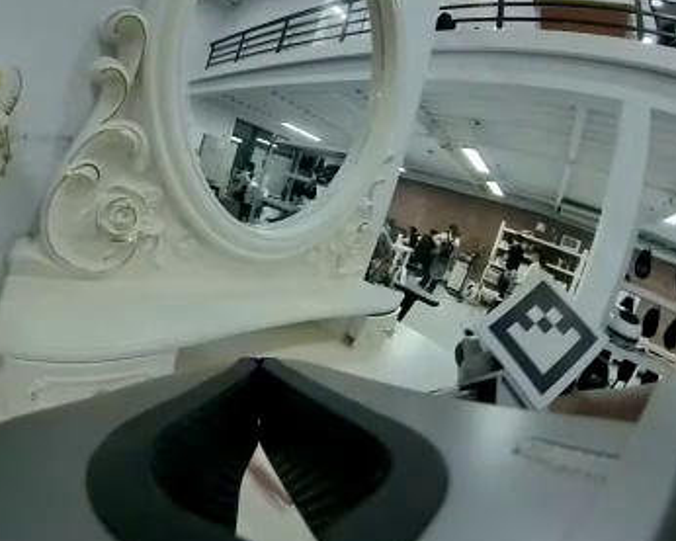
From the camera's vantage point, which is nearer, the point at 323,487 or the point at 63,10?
the point at 323,487

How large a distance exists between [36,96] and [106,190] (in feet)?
0.44

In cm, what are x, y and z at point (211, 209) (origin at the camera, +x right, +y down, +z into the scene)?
(-16.9, -8.1, 36.8)

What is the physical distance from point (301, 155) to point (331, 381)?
12.068 ft

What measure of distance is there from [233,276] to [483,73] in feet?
9.03

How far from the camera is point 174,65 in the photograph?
9.60 inches

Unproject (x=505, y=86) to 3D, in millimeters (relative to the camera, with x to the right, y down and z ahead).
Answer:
(1488, -1438, 2154)

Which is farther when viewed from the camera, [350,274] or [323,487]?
[350,274]

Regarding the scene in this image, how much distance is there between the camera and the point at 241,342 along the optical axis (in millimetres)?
480

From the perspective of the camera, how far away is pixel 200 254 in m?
0.40

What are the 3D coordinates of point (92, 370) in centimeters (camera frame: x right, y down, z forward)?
(-21.0, 10.1, 20.4)

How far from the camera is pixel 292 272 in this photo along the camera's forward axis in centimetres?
57.0

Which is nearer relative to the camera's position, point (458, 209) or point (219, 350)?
point (219, 350)

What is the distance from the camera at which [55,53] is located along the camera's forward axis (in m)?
0.16

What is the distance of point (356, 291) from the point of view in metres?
0.68

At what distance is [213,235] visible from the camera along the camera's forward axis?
389 mm

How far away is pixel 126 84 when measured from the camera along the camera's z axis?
21.7 cm

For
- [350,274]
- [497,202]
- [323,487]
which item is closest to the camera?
[323,487]

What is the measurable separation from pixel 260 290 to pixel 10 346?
372 mm

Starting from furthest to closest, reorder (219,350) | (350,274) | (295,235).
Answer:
(350,274), (295,235), (219,350)

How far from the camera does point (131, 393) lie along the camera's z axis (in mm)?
71

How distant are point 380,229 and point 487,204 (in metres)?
5.46

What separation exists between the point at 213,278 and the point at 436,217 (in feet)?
18.95
